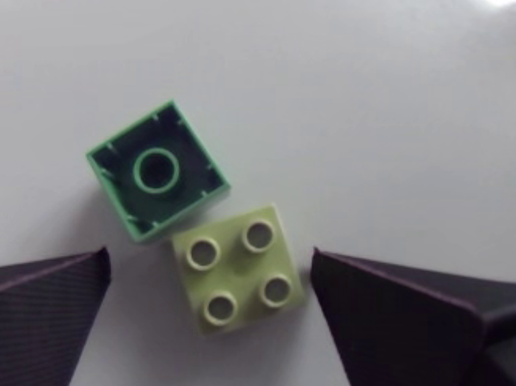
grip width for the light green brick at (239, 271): 3.1cm
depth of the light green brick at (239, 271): 9.6cm
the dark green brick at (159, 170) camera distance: 10.8cm
